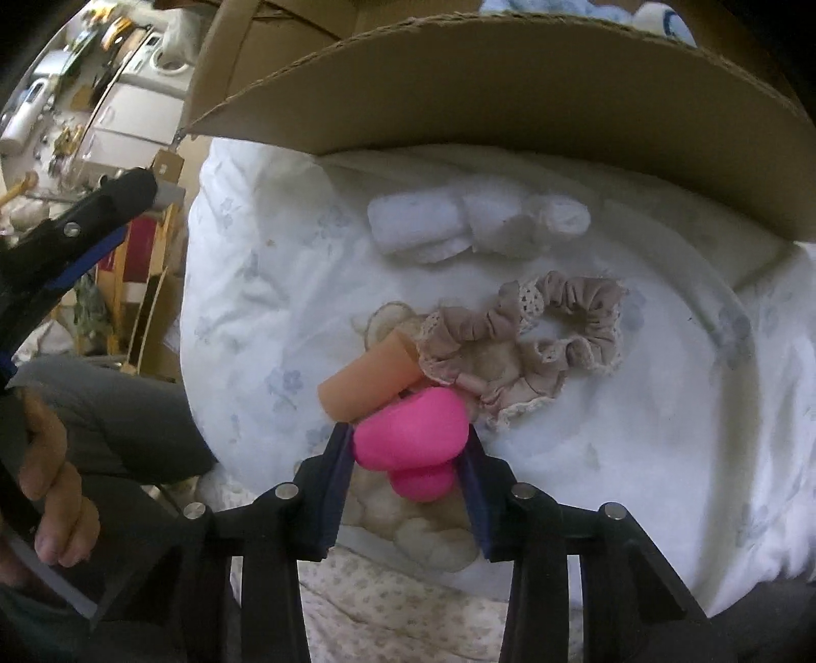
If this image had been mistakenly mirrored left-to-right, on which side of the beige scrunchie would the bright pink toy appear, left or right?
Right
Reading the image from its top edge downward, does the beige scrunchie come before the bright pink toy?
Yes
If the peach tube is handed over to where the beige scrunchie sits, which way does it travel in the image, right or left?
Right
